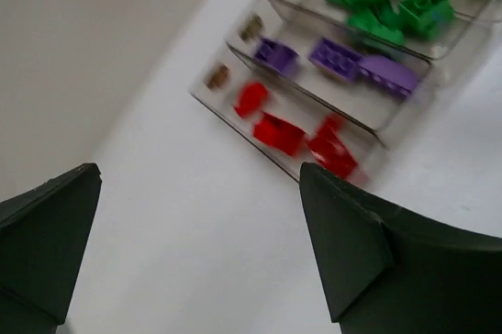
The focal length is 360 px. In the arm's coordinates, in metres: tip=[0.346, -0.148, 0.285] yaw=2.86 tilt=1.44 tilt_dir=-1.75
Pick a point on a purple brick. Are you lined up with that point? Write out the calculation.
Purple brick: at (331, 57)
Spot straight below the gripper: (379, 258)
Error right in the image ≈ 0.006 m (measured in the arm's xy plane; from this camera angle, the point appears left of the landing spot)
Error up in the image ≈ 0.214 m
Image right, in the arm's axes = (cos(yaw), sin(yaw)) = (cos(2.86), sin(2.86)) = (-0.961, 0.278)
Image up, in the arm's axes = (-sin(yaw), cos(yaw)) = (-0.278, -0.961)
Move = error right × image right + error up × image up = 0.006 × (-0.961, 0.278) + 0.214 × (-0.278, -0.961) = (-0.065, -0.204) m
Goal = tip + move = (0.346, -0.148) + (-0.065, -0.204) = (0.281, -0.352) m
Length of the move = √((-0.065)² + (-0.204)²) = 0.214 m
Lined up (within 0.02 m)? 0.214 ≥ 0.02, so no
